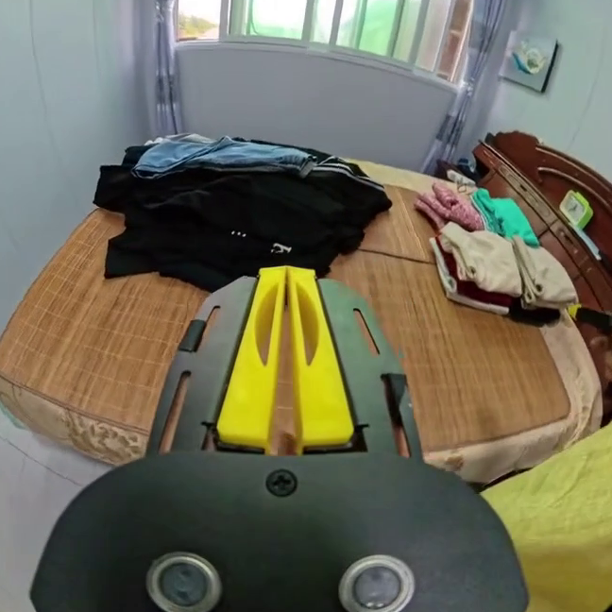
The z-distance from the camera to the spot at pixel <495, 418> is 78.0 centimeters.
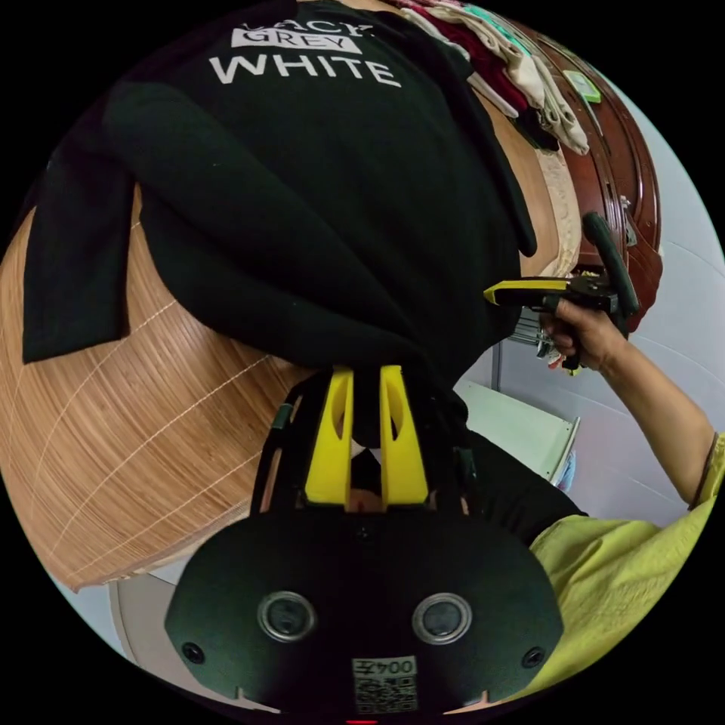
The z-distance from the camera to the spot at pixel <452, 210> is 20.9 centimeters.
